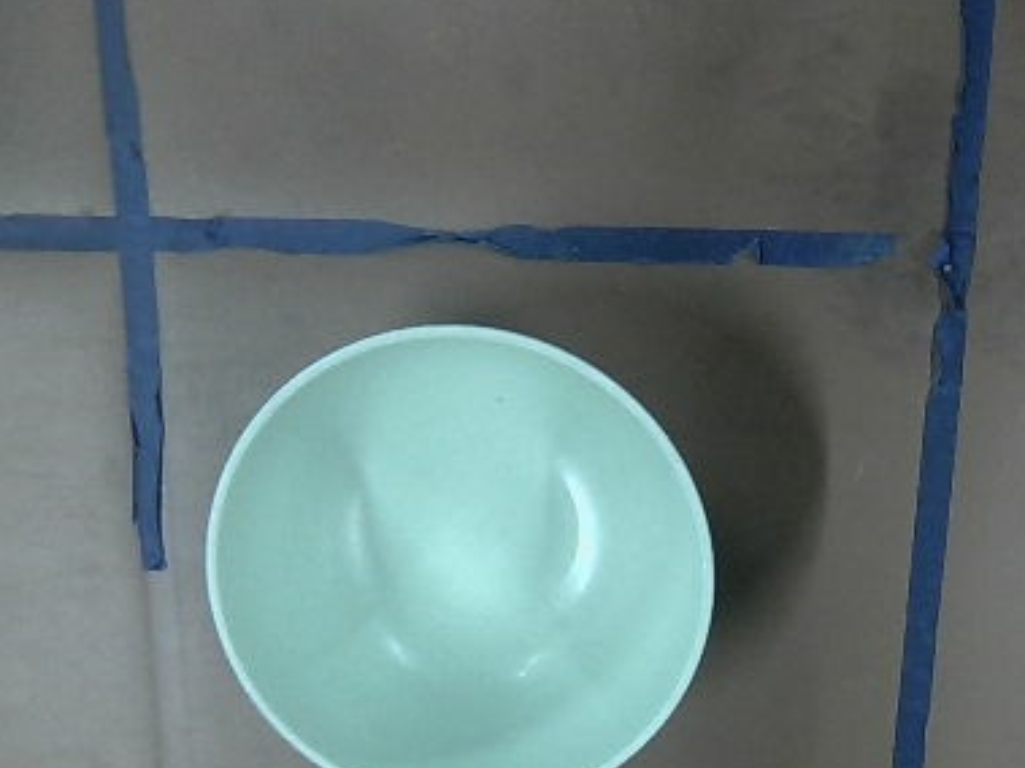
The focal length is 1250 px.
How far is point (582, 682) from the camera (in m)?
0.373
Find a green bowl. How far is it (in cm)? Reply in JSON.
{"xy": [463, 544], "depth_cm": 37.9}
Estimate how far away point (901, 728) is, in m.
0.400
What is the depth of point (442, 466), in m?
0.372
